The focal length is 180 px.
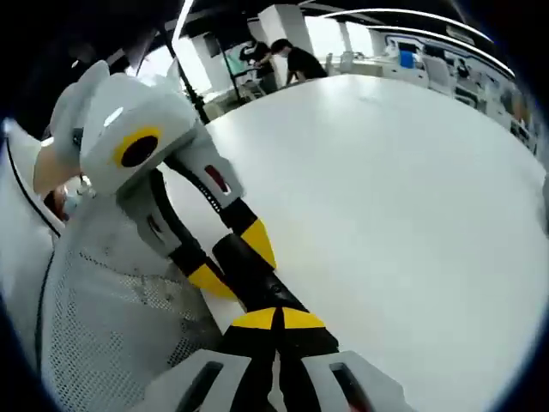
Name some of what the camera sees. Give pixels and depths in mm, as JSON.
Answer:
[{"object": "remote", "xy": [249, 268], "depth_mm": 158}]

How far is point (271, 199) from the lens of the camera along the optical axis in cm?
22.8

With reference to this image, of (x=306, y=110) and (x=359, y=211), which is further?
(x=306, y=110)

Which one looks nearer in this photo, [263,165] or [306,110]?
[263,165]

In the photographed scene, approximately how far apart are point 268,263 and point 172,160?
0.119 metres

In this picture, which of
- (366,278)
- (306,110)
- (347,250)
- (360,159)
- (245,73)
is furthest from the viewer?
(245,73)

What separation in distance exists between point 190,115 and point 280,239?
0.462ft

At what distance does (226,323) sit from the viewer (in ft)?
0.470

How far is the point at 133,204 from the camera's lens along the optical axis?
10.8 cm

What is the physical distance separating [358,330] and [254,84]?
2.454 m

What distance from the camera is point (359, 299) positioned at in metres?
0.125

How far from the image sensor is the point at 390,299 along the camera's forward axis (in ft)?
0.375

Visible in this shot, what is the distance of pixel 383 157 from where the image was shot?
0.221 m

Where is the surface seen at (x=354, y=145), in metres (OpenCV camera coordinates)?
(0.128, -0.122, 0.256)

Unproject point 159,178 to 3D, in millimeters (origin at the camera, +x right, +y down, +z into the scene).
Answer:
(-97, -36, 127)

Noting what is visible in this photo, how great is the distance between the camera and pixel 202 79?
2817 millimetres

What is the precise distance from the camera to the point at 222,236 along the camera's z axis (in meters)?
0.212

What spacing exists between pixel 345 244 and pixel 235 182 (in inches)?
4.40
